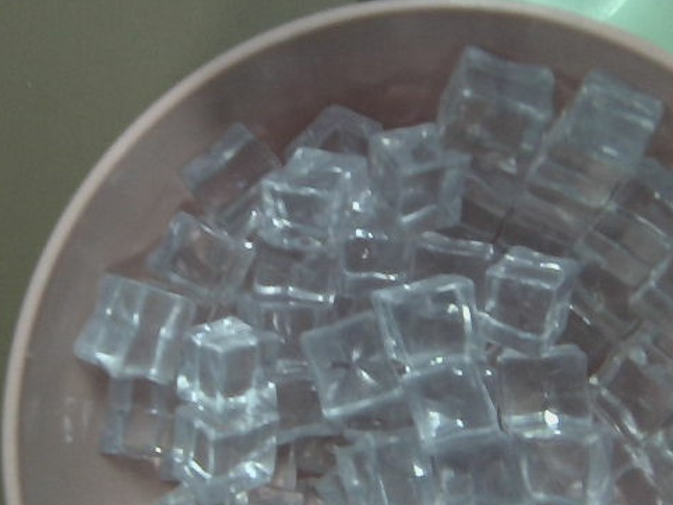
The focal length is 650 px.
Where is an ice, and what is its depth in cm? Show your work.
Pixel: (131, 335)
Edge pixels: (119, 377), (149, 283)
Apparent span = √((149 - 119)² + (377 - 283)²) = 99 px
Real span ≈ 2.7 cm
Depth = focal length × real span / apparent span = 650 × 2.7 / 99 = 17.7 cm
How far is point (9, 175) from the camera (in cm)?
25.9
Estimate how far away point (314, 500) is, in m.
0.191
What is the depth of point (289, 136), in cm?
18.4
